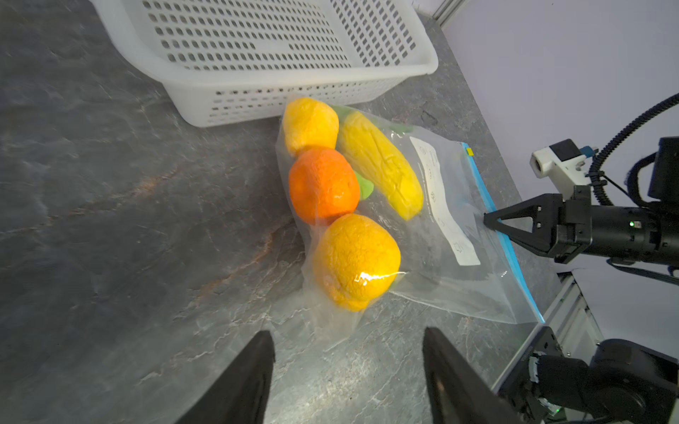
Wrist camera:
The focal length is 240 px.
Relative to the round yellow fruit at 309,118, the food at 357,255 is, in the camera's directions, 39 mm to the right, 106 mm down and 47 mm back.
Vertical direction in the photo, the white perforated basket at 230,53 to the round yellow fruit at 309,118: down.
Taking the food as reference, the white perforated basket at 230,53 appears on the left side in the photo.
